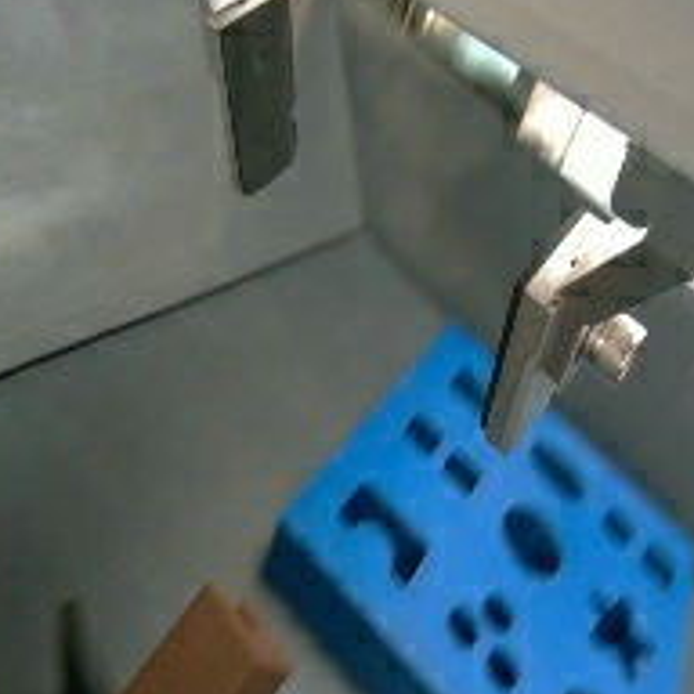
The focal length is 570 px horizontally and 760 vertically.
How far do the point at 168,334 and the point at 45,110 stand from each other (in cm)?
14.1

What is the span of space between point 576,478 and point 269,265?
0.297m

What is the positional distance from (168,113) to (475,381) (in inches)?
11.53

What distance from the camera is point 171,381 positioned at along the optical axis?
409 mm

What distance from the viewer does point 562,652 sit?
0.321 meters

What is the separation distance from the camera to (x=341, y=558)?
1.014 feet

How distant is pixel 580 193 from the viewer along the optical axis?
49.7 cm

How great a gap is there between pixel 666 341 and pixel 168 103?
1.427 ft

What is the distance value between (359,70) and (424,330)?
0.720 ft

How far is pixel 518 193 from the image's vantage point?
0.524 meters

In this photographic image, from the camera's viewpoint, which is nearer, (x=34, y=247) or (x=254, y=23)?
(x=254, y=23)

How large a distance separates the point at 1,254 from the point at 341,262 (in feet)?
0.988

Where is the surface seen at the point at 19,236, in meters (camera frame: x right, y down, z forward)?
(-0.215, -0.054, 0.372)

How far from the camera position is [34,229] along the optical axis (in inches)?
14.91

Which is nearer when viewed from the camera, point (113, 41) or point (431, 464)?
point (431, 464)

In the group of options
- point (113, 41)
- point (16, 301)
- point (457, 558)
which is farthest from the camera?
point (113, 41)

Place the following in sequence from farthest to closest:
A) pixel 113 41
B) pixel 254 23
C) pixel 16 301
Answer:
pixel 113 41
pixel 16 301
pixel 254 23

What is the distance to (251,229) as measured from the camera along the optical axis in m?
0.506

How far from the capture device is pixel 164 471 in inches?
14.30

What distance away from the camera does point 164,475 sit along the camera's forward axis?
1.189 ft

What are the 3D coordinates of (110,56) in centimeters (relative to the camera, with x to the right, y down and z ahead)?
(-17.7, -16.3, 42.6)

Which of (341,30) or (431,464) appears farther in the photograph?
(341,30)

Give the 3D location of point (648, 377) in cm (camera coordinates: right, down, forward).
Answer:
(25.7, 2.0, 47.7)
